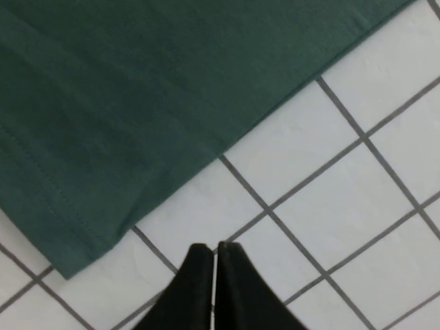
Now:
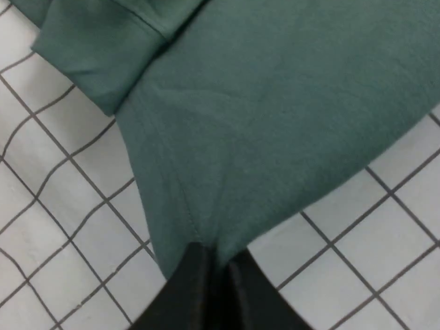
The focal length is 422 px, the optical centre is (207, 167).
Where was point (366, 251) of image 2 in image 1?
hidden
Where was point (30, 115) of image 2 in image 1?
out of view
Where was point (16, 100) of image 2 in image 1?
out of view
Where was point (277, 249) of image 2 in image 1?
[97, 290]
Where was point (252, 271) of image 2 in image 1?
on the gripper
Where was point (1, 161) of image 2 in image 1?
out of view
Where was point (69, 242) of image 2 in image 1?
out of view
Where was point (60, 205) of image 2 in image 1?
out of view
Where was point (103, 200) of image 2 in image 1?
out of view
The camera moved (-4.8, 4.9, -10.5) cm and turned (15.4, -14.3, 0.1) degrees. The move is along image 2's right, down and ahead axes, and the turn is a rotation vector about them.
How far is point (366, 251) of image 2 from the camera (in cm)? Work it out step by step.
Same point in image 1: hidden, so can't triangulate
Depth ≈ 26.4 cm
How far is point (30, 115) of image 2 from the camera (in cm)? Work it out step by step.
Same point in image 1: out of view, so can't triangulate
Depth ≈ 30.3 cm
